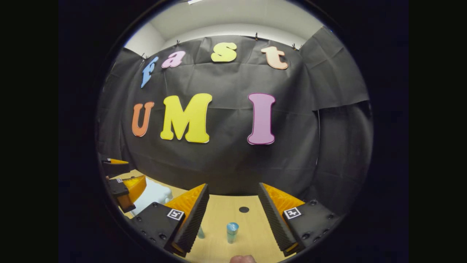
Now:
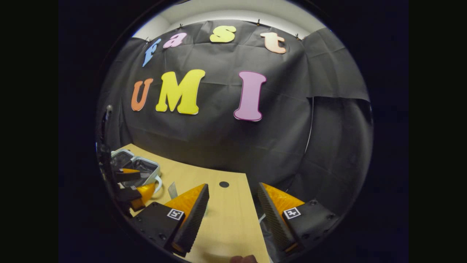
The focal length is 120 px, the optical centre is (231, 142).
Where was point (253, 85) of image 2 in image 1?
[263, 108]
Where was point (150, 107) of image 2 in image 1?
[153, 134]
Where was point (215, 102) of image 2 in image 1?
[227, 129]
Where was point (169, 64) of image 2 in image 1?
[170, 86]
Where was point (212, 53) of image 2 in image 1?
[216, 75]
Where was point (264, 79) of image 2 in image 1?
[273, 99]
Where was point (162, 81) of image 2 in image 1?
[164, 106]
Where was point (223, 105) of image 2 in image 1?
[235, 131]
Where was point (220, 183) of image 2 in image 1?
[240, 209]
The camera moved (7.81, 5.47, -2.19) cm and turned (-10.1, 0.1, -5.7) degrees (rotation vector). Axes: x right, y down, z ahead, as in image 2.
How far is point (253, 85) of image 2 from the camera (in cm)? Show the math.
Same point in image 1: (263, 108)
Lens distortion: too large to triangulate
Estimated depth ≈ 63.0 cm
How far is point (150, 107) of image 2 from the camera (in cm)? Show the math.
Same point in image 1: (153, 134)
Lens distortion: too large to triangulate
Estimated depth ≈ 67.8 cm
